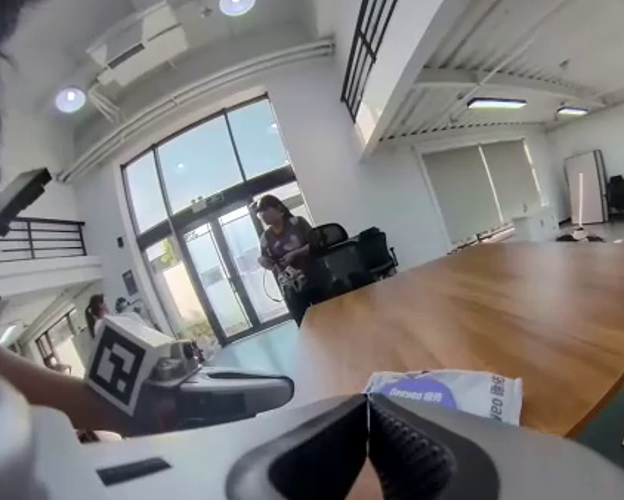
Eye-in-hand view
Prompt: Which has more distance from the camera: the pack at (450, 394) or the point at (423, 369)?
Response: The point at (423, 369).

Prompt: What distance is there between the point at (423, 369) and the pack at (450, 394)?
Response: 0.4ft.

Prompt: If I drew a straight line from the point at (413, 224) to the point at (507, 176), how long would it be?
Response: 8.9ft.

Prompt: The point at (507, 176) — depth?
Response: 12.3ft.

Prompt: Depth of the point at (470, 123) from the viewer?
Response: 11.7ft.

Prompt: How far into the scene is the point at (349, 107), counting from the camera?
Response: 12.5ft.

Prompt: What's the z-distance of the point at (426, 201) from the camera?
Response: 12.6ft.

